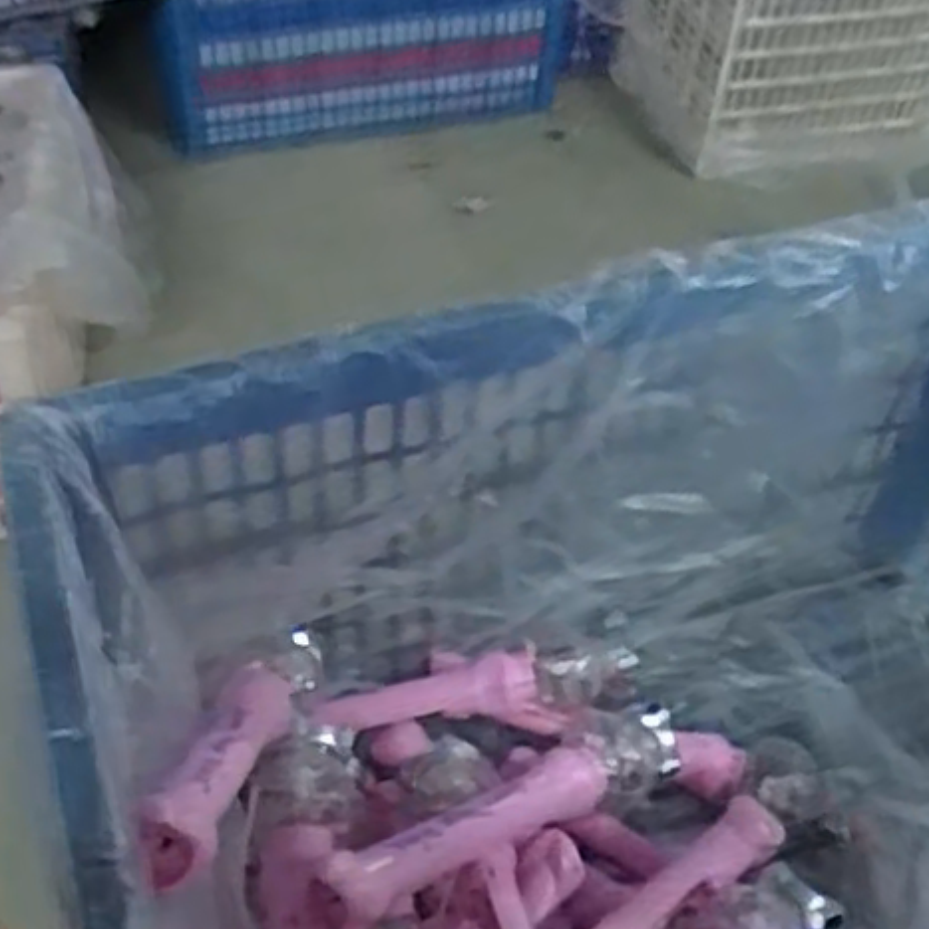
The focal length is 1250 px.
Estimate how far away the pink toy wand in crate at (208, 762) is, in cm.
78.8
